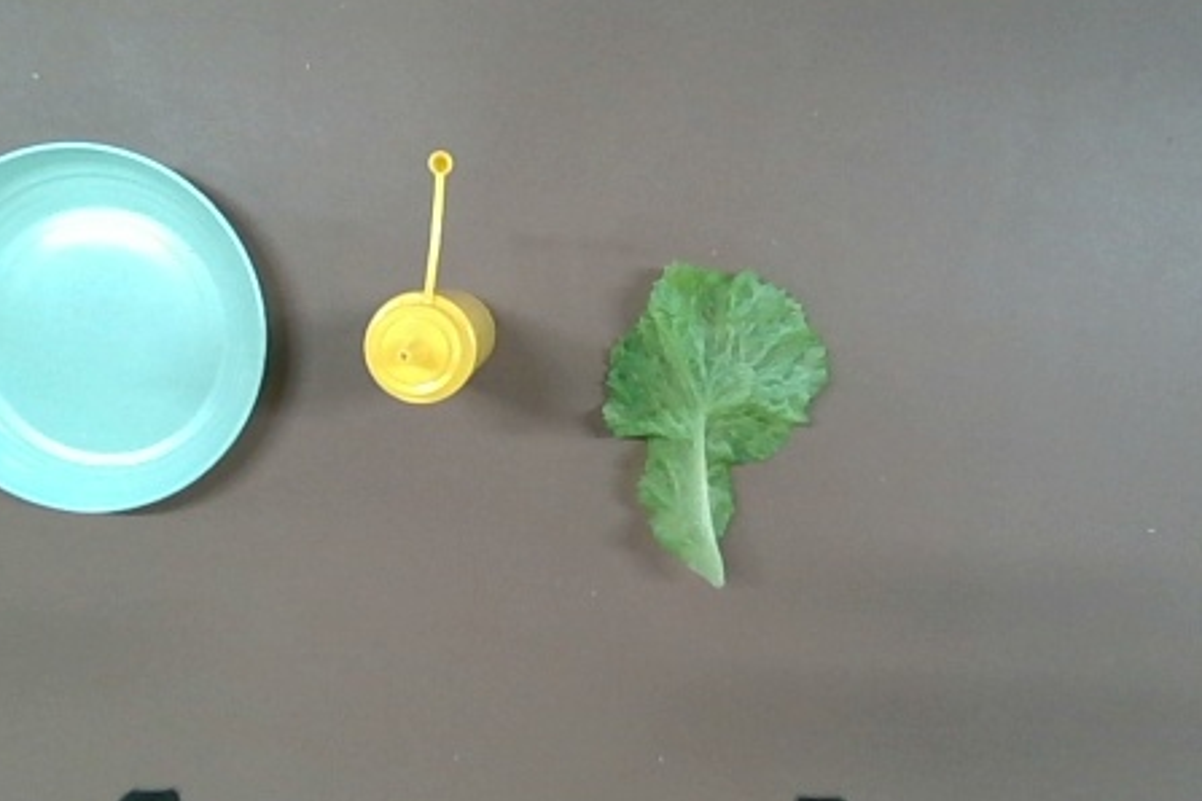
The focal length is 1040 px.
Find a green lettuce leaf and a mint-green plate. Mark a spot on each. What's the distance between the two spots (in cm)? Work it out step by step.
Green lettuce leaf: pixel (716, 369), depth ≈ 56.7 cm
Mint-green plate: pixel (79, 310), depth ≈ 57.3 cm
Offset in the image plane ≈ 35.3 cm
Depth offset = 57.3 − 56.7 = 0.6 cm
Total distance = √(offset in the image plane² + depth offset²) = √(35.3² + 0.6²) = 35.3 cm
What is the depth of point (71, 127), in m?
0.566
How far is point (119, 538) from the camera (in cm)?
59.7
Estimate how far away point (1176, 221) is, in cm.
57.5
